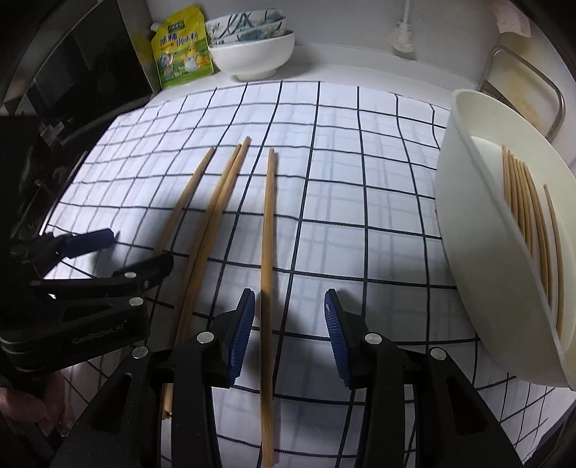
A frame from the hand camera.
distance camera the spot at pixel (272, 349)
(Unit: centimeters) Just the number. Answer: 12
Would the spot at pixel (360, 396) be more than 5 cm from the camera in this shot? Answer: yep
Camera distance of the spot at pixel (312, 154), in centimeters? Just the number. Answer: 18
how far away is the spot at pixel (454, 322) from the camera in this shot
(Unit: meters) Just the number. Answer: 0.12
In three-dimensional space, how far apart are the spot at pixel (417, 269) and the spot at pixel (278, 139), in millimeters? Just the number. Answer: 167
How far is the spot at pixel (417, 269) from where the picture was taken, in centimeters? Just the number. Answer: 13
